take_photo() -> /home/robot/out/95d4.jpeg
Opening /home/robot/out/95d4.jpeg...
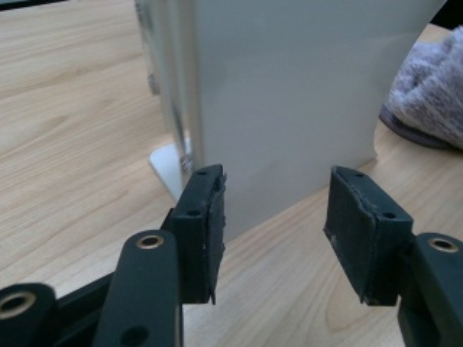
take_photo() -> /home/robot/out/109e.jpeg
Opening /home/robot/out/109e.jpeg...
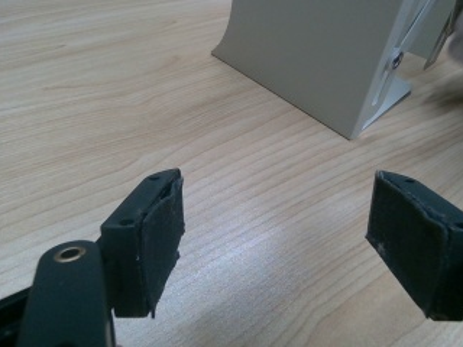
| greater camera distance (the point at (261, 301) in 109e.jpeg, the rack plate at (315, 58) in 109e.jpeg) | rack plate at (315, 58) in 109e.jpeg |
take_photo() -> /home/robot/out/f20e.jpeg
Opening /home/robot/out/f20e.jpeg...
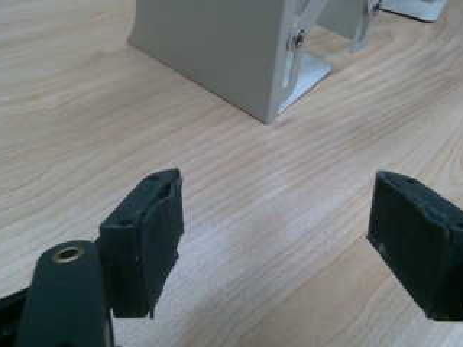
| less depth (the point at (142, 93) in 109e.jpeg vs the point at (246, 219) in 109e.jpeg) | point at (246, 219) in 109e.jpeg |
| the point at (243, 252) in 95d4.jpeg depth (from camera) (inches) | 6.5 |
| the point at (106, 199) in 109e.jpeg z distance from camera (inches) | 6.3 |
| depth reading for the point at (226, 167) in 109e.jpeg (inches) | 6.9 |
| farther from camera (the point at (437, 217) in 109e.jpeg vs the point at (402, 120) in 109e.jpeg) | point at (402, 120) in 109e.jpeg |
